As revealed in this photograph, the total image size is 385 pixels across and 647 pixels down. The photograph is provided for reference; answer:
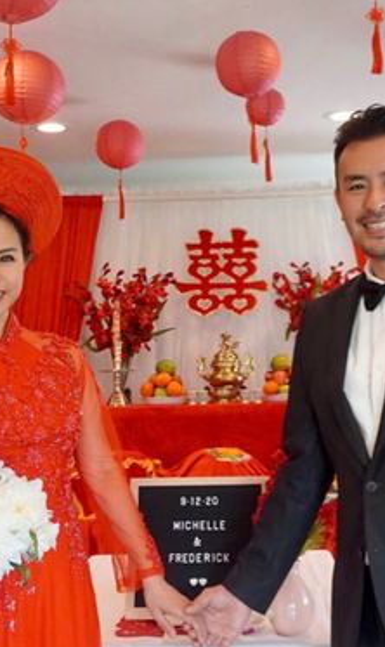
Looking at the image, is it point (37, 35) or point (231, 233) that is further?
point (231, 233)

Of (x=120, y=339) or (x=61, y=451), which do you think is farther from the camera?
(x=120, y=339)

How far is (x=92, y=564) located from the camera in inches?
103

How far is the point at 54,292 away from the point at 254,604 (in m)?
5.17

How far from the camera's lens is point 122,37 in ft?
13.8

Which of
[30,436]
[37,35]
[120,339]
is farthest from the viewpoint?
[120,339]

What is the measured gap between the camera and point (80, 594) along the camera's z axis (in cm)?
174

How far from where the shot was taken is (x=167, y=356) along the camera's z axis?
6.73 meters

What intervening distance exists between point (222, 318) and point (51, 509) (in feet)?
16.6

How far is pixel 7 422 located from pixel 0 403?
0.04 m

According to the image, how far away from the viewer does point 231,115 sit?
5385mm

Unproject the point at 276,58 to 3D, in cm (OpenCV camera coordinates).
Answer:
(31, -95, 370)

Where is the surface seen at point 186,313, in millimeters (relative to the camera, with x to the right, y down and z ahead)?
(-40, -64, 6792)

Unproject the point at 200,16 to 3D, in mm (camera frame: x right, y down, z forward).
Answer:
(32, -1178, 3984)

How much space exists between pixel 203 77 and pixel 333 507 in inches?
114

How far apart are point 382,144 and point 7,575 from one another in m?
0.96

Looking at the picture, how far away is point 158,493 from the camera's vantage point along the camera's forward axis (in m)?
1.96

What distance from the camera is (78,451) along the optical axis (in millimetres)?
1879

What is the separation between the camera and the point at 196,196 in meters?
6.87

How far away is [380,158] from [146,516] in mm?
828

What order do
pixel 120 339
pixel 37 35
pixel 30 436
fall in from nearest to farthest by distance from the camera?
pixel 30 436 → pixel 37 35 → pixel 120 339

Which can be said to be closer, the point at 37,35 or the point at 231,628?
the point at 231,628

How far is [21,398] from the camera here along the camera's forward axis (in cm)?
174
